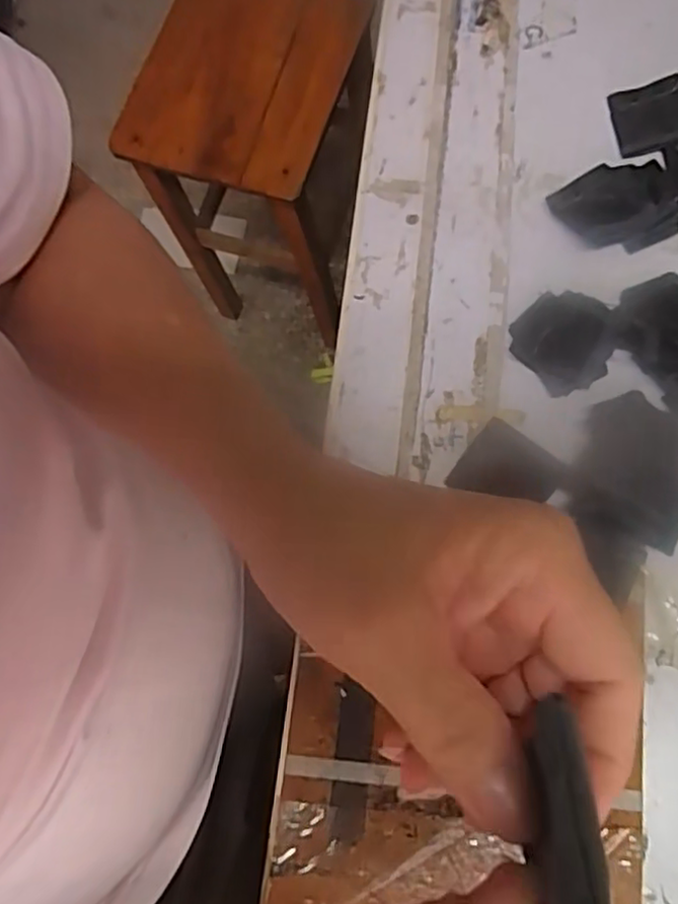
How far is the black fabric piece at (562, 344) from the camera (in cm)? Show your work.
Opposite edges: (508, 344), (615, 344)
Physical span ≈ 6.2 cm
Span in pixels = 615 − 508 = 107 px
Focal length ≈ 660 px
Distance from the camera = focal length × physical span / span in pixels = 660 × 6.2 / 107 = 38.2 cm
